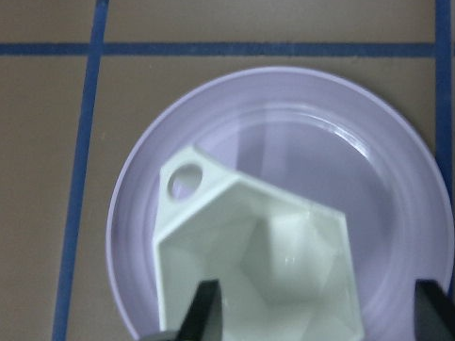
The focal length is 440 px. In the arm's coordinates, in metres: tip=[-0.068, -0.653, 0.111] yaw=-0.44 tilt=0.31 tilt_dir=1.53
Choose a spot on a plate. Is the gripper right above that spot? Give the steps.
Plate: at (399, 194)
Spot straight below the gripper: (330, 264)
Offset right in the picture ≈ 0.043 m
Offset up in the picture ≈ 0.041 m
Picture right, in the arm's axes = (cos(yaw), sin(yaw)) = (cos(-0.44), sin(-0.44)) = (0.905, -0.426)
Picture up, in the arm's axes = (-sin(yaw), cos(yaw)) = (0.426, 0.905)
Move = offset right × picture right + offset up × picture up = 0.043 × (0.905, -0.426) + 0.041 × (0.426, 0.905) = (0.056, 0.019) m
Target = tip + move = (-0.068, -0.653) + (0.056, 0.019) = (-0.012, -0.634) m
Length of the move = √(0.056² + 0.019²) = 0.059 m
Lined up (within 0.02 m)? 0.059 ≥ 0.02, so no
